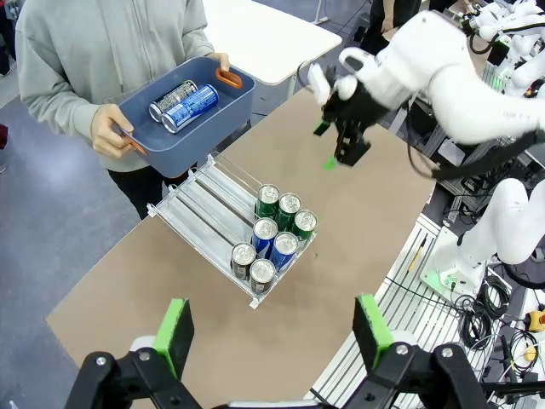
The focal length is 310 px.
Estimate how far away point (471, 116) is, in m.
0.367
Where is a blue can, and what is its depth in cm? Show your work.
Pixel: (203, 100)
Edge pixels: (183, 98), (196, 117)
Apparent size = √((196 - 183)² + (117 - 98)²) = 23 px
Real size ≈ 5.1 cm
Depth = focal length × real size / apparent size = 310 × 5.1 / 23 = 68.7 cm
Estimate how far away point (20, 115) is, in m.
2.029
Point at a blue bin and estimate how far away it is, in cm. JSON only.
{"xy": [171, 153], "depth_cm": 55.6}
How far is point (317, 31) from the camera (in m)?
1.376
